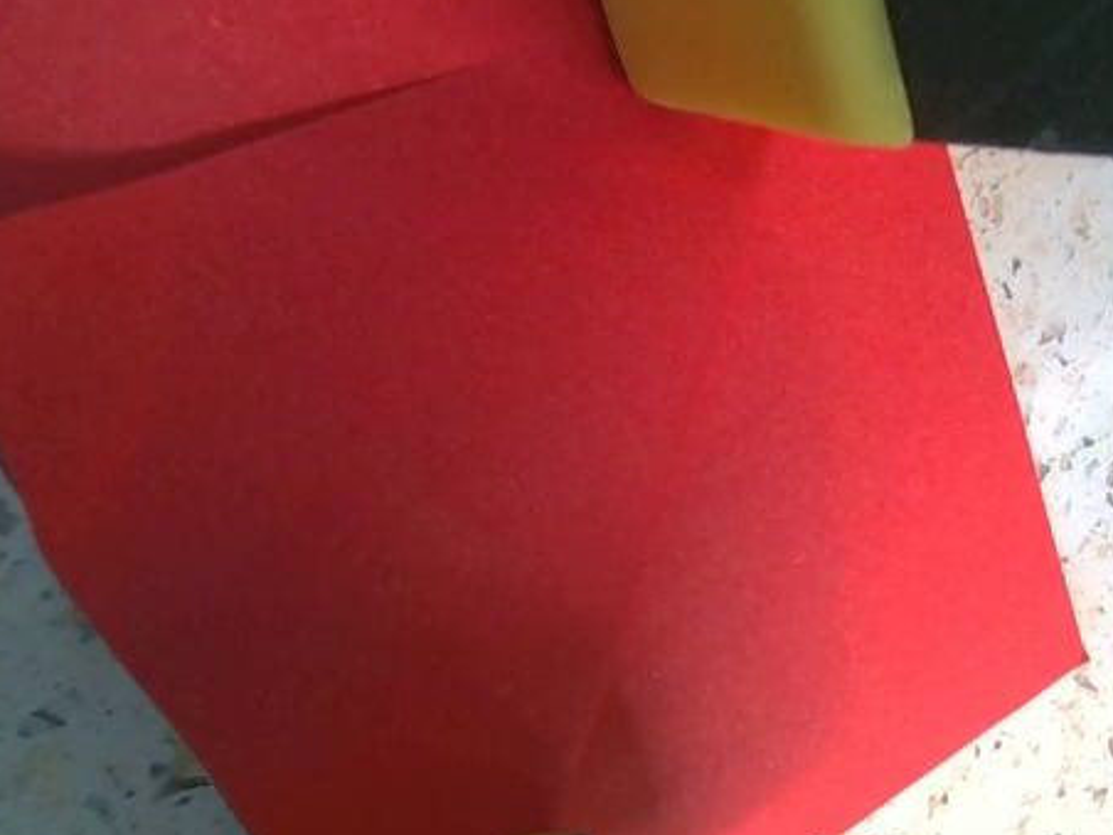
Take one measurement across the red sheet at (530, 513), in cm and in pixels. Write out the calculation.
Actual size ≈ 9.5 cm
Endpoints: (134, 669), (993, 331)
Size in pixels = sqrt((993 - 134)^2 + (669 - 331)^2) = 923 px
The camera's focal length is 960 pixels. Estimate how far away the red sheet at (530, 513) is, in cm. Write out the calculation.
Depth = focal length * actual size / size in pixels = 960 * 9.5 / 923 = 9.9 cm
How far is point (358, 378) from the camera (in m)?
0.084
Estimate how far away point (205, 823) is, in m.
0.085
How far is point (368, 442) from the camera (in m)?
0.085
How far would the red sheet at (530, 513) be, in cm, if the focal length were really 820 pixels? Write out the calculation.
Depth = focal length * actual size / size in pixels = 820 * 9.5 / 923 = 8.4 cm
